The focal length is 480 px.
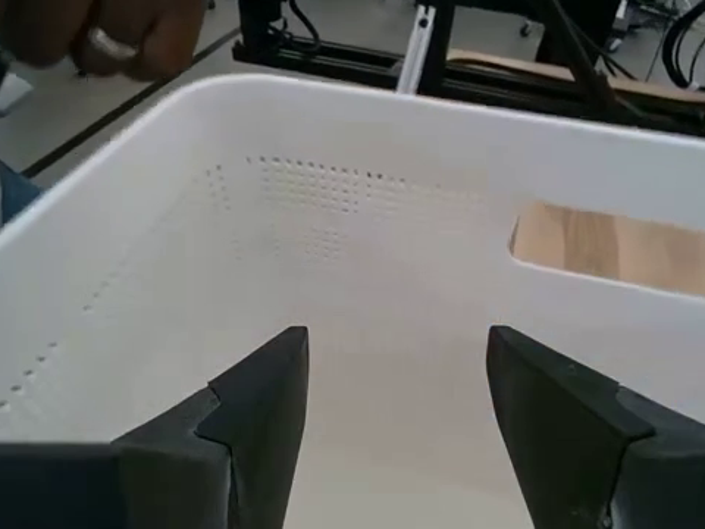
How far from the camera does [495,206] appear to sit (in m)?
0.155

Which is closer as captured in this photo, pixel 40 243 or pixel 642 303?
pixel 40 243

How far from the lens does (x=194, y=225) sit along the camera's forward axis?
15.5 centimetres

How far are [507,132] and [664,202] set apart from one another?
5.1 centimetres

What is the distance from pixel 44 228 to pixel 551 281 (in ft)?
0.500

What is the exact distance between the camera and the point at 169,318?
0.496 feet

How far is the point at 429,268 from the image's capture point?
6.95 inches

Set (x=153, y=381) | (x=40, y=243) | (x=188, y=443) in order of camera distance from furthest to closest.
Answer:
(x=153, y=381), (x=40, y=243), (x=188, y=443)

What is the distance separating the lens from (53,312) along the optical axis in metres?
0.107

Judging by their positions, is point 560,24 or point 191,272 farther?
point 560,24

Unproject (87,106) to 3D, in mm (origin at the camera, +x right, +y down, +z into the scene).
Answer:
(-1302, -776, 2315)

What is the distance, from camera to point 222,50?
111.44 inches

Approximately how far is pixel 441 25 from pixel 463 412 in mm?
496

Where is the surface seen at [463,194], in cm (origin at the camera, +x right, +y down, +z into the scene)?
(3.6, -2.3, 15.5)

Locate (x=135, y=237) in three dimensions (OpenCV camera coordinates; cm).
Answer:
(-6.0, -0.7, 13.0)

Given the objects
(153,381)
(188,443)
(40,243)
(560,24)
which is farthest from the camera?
(560,24)

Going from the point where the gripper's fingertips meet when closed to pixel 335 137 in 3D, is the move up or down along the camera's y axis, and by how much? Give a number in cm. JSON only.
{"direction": "up", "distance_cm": 6.0}

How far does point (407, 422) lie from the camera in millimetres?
242

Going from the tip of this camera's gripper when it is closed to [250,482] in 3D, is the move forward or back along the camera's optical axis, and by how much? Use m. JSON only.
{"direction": "back", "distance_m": 0.043}

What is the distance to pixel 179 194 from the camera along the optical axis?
14.5 cm

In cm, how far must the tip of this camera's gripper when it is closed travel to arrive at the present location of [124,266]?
7.6

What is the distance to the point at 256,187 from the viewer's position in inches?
6.68

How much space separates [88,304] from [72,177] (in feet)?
0.103

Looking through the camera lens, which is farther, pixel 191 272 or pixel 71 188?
pixel 191 272

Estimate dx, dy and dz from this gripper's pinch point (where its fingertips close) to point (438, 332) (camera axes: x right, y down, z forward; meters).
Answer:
(0.026, 0.009, 0.087)

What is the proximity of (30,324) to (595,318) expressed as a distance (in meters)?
0.173

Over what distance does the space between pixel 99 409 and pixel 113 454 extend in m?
0.108
